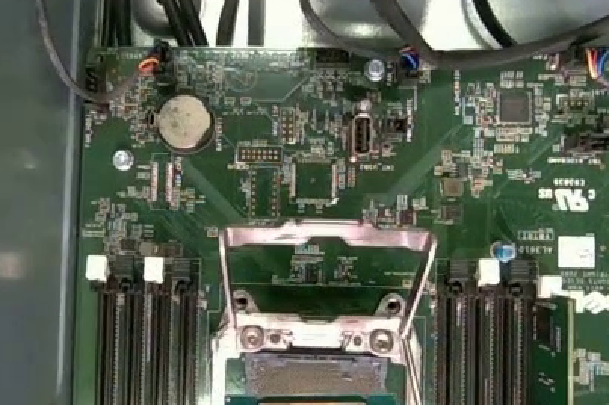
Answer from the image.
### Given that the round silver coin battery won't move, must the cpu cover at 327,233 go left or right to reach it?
Left.

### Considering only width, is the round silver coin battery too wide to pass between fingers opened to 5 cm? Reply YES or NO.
NO.

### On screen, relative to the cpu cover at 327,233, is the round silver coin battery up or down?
Up.

